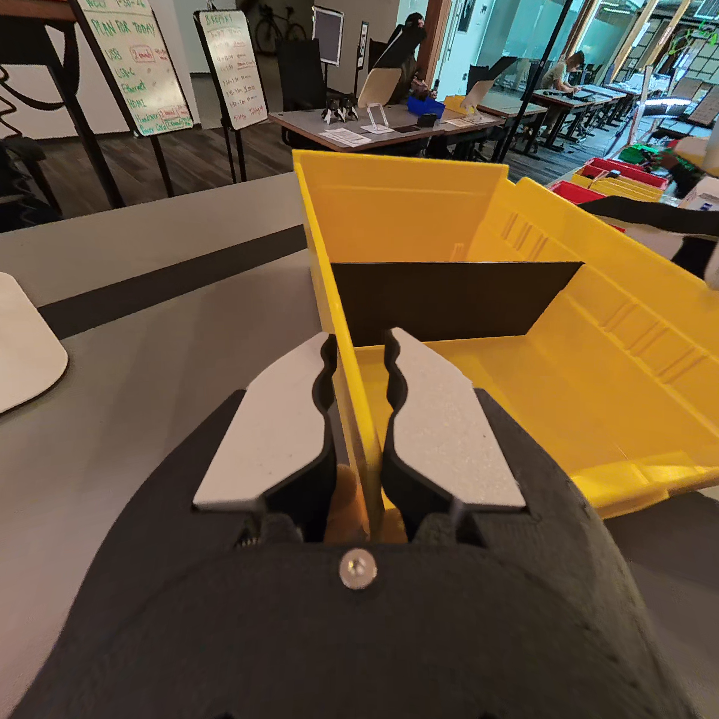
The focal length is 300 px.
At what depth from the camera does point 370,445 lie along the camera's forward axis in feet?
0.317

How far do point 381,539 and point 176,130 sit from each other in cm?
145.9

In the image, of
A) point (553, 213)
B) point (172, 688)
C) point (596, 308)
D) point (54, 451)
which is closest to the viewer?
point (172, 688)

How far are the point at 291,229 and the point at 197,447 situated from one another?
1.151 ft

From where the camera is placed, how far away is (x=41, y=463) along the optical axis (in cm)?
17.1

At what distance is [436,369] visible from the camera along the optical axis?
0.333 feet

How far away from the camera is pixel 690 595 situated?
16.9cm

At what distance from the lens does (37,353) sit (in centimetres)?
21.1

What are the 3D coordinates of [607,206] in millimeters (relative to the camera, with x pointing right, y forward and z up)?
(189, 230, 116)

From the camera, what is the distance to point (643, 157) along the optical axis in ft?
6.828

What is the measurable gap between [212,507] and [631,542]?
9.60 inches

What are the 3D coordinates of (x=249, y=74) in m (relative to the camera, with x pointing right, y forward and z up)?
(-0.444, 1.215, 1.148)

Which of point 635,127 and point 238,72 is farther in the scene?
point 635,127

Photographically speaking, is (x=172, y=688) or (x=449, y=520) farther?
(x=449, y=520)

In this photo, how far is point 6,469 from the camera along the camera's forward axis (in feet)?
0.546

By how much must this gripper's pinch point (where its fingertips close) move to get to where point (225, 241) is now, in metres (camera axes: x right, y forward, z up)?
(-0.150, 0.195, 0.122)

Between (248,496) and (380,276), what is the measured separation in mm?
160

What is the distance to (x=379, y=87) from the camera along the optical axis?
80.69 inches

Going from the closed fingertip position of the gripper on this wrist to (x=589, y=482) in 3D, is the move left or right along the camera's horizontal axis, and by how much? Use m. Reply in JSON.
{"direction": "right", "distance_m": 0.096}

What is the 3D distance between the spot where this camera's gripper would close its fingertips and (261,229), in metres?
0.289

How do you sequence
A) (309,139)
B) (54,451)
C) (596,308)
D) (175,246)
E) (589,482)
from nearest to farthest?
(589,482), (54,451), (596,308), (175,246), (309,139)

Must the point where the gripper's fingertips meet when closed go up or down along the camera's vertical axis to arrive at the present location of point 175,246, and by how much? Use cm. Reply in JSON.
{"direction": "up", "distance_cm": 10.8}

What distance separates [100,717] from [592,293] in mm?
289

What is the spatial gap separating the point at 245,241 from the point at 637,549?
41.7cm

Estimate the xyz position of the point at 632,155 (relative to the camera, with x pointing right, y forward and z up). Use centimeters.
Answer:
(193.2, 213.4, 144.0)

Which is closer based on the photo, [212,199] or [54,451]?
[54,451]

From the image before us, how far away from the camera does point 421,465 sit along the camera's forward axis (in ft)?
0.228
